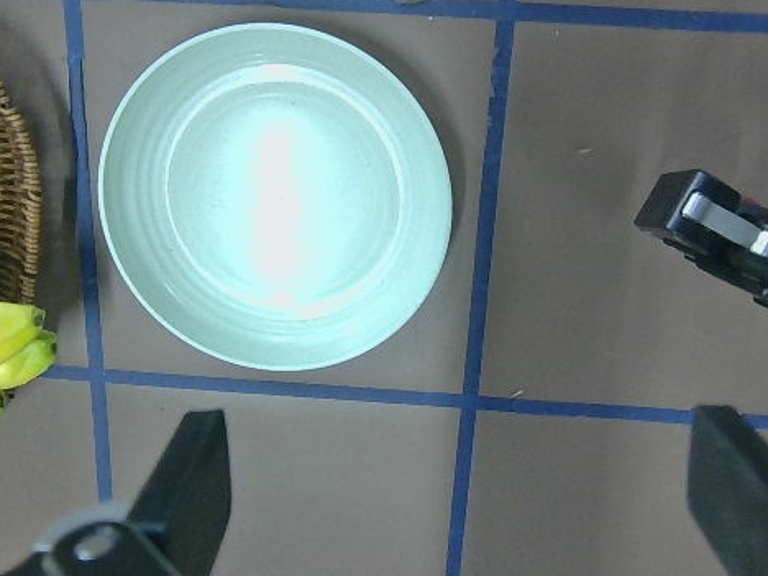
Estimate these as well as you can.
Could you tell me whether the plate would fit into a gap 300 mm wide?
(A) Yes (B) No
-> (A)
